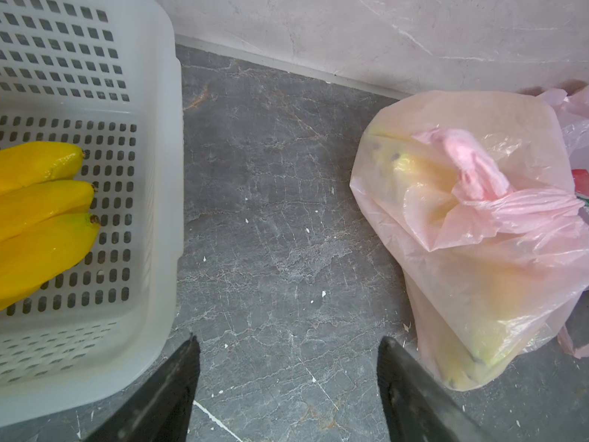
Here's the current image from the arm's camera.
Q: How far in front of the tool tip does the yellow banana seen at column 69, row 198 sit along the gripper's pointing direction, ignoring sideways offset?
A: around 10.0 cm
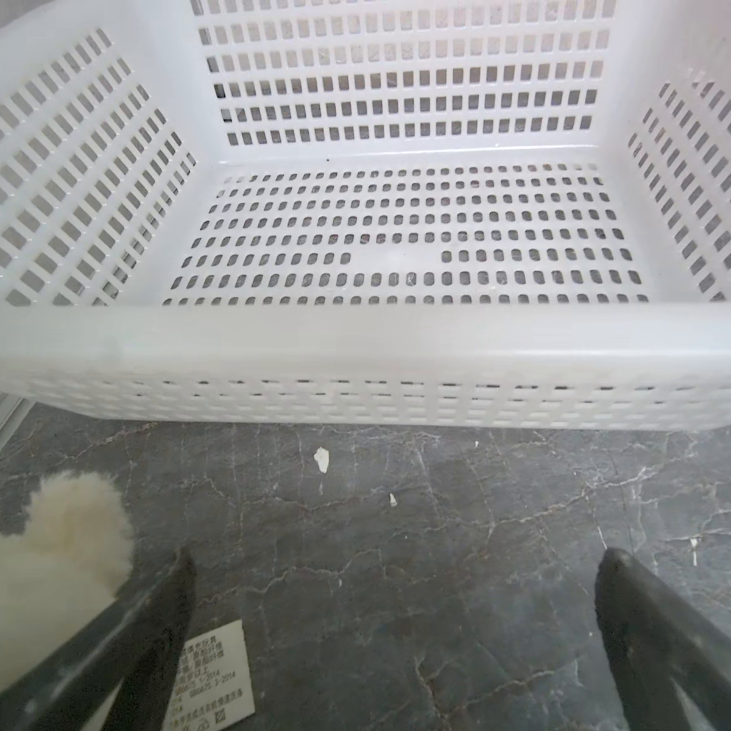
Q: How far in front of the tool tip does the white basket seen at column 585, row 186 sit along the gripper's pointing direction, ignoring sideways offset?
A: around 20.0 cm
